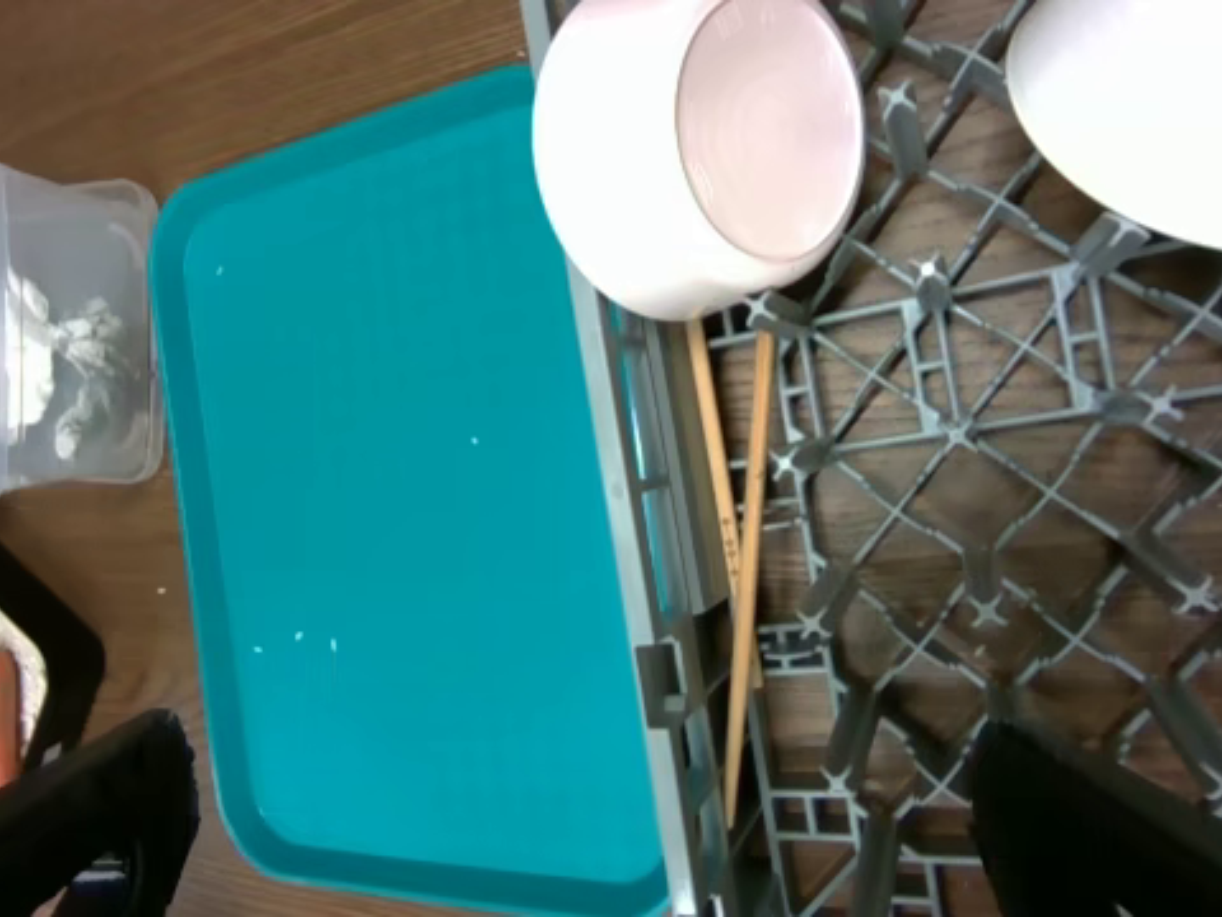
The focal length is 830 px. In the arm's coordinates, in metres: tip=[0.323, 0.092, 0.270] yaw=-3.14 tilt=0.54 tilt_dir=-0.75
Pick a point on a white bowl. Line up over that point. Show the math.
White bowl: pixel (701, 92)
Where the gripper would land: (846, 498)
Gap right in the image: about -0.032 m
Gap up in the image: about 0.129 m
Image right, in the arm's axes = (cos(yaw), sin(yaw)) = (cos(-3.14), sin(-3.14)) = (-1.000, -0.002)
Image up, in the arm's axes = (-sin(yaw), cos(yaw)) = (0.002, -1.000)
Move = gap right * image right + gap up * image up = -0.032 * (-1.000, -0.002) + 0.129 * (0.002, -1.000) = (0.032, -0.129) m
New position = tip + move = (0.323, 0.092) + (0.032, -0.129) = (0.355, -0.037) m
Distance to move = sqrt(0.032^2 + (-0.129)^2) = 0.133 m
Lined up before the move (within 0.02 m)? 0.133 >= 0.02, so no
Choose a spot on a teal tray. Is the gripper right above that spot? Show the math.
Teal tray: pixel (428, 752)
Where the gripper would land: (846, 498)
Gap right in the image: about -0.212 m
Gap up in the image: about -0.152 m
Image right, in the arm's axes = (cos(yaw), sin(yaw)) = (cos(-3.14), sin(-3.14)) = (-1.000, -0.002)
Image up, in the arm's axes = (-sin(yaw), cos(yaw)) = (0.002, -1.000)
Move = gap right * image right + gap up * image up = -0.212 * (-1.000, -0.002) + (-0.152) * (0.002, -1.000) = (0.212, 0.152) m
New position = tip + move = (0.323, 0.092) + (0.212, 0.152) = (0.535, 0.244) m
Distance to move = sqrt(0.212^2 + 0.152^2) = 0.261 m
Lined up (within 0.02 m)? 0.261 >= 0.02, so no
